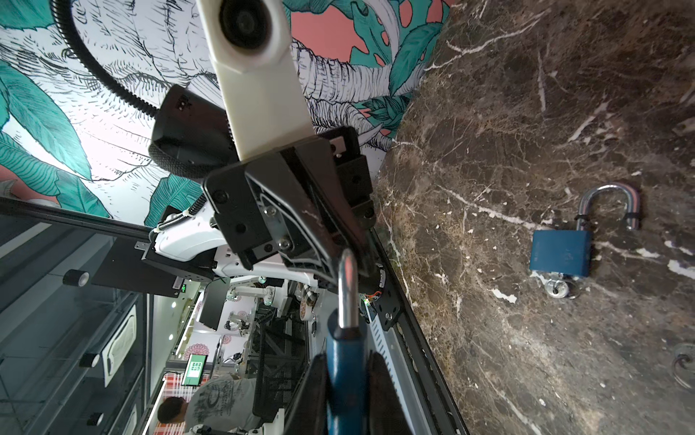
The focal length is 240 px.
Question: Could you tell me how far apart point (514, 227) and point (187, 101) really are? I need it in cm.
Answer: The vector from point (514, 227) to point (187, 101) has a length of 35.1 cm.

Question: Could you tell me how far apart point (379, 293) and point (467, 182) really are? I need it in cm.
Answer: The vector from point (379, 293) to point (467, 182) has a length of 26.7 cm.

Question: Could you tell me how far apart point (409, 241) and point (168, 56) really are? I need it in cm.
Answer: The vector from point (409, 241) to point (168, 56) has a length of 63.5 cm.

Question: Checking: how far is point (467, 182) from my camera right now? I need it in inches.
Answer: Relative to the camera, point (467, 182) sits at a depth of 14.7 in.

